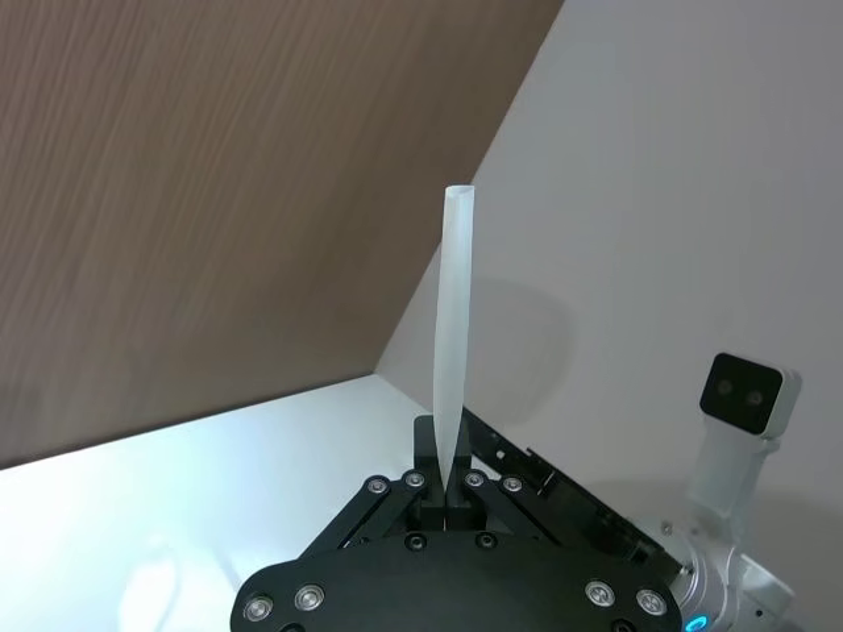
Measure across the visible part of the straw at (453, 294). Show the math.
Real size ≈ 9.5 cm
Edge pixels: (442, 486), (460, 186)
Apparent size = √((460 - 442)² + (486 - 186)²) = 301 px
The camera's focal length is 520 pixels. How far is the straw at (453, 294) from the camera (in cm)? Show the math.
Depth = focal length · real size / apparent size = 520 · 9.5 / 301 = 16.4 cm
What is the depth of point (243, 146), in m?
0.404
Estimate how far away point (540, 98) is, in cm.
72.9
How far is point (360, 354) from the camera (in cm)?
80.7
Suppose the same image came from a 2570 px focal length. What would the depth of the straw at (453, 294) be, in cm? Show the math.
Depth = focal length · real size / apparent size = 2570 · 9.5 / 301 = 81.1 cm
